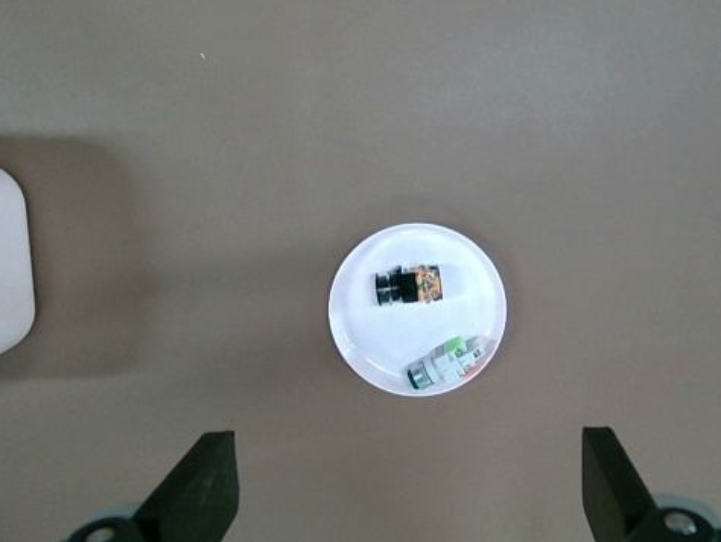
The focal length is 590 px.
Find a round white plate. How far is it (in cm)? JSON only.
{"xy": [377, 338], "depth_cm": 63.0}
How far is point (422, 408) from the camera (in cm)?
64.3
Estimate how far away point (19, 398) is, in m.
0.630
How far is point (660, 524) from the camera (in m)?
0.104
